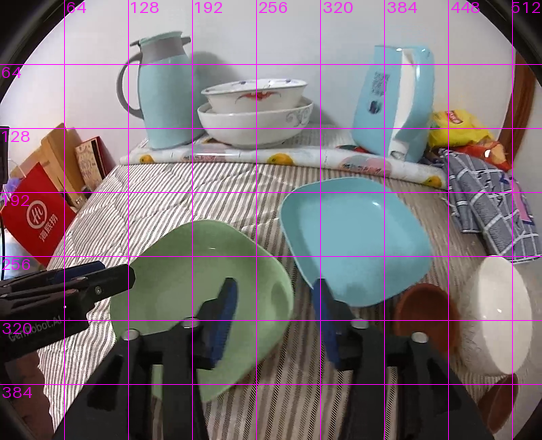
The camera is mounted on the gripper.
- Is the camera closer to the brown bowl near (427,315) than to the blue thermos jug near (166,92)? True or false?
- true
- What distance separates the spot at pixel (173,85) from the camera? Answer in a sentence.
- It's 0.272 m away.
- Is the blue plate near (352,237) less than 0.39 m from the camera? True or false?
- true
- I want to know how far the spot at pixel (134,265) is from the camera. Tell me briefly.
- Somewhere near 0.163 m.
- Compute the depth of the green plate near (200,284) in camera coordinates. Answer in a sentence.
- The green plate near (200,284) sits about 0.176 m away.
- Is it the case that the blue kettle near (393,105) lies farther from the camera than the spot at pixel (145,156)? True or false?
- false
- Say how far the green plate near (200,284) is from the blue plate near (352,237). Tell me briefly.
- Somewhere around 0.158 m.
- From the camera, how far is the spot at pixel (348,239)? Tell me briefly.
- Approximately 0.206 m.
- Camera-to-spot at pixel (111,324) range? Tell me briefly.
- Maybe 0.119 m.
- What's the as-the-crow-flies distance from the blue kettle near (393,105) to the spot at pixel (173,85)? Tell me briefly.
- Straight line: 0.367 m.
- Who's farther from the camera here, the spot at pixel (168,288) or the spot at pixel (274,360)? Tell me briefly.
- The spot at pixel (168,288), by depth.
